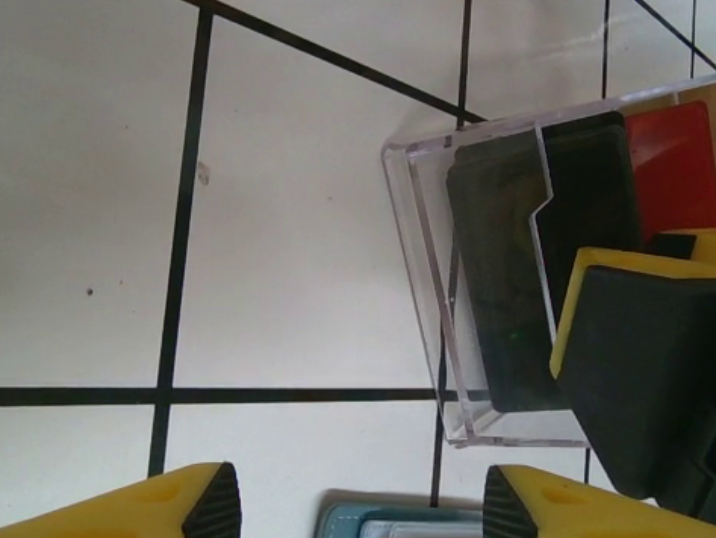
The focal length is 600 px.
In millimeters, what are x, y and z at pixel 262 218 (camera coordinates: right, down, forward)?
(-26, -14, 163)

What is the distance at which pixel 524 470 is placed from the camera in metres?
0.086

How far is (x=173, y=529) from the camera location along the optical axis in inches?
2.71

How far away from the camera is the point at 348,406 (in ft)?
0.593

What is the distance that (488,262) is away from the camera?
0.199m

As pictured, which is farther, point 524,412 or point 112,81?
point 524,412

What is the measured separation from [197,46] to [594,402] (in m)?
0.135

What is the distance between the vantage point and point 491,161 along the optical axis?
19.0 centimetres

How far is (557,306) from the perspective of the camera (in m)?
0.184

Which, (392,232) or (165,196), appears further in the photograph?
(392,232)

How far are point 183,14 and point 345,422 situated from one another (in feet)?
0.396

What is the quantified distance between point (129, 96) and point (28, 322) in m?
0.056

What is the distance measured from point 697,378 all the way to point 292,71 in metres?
0.128

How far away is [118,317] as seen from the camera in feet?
0.452

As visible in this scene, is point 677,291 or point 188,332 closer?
point 677,291

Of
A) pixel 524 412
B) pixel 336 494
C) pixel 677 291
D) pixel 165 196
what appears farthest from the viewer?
pixel 524 412

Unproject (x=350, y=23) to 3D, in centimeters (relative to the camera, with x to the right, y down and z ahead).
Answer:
(-0.2, -7.6, 18.4)

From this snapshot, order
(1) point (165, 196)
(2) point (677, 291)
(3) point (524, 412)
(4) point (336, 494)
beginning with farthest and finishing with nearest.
(3) point (524, 412) > (4) point (336, 494) > (1) point (165, 196) > (2) point (677, 291)

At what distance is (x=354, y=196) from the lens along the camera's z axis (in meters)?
0.184

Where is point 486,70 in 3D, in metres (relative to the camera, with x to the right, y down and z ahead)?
(0.049, -0.075, 0.227)

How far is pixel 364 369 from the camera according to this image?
0.185 metres

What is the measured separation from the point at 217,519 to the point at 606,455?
10.5 cm
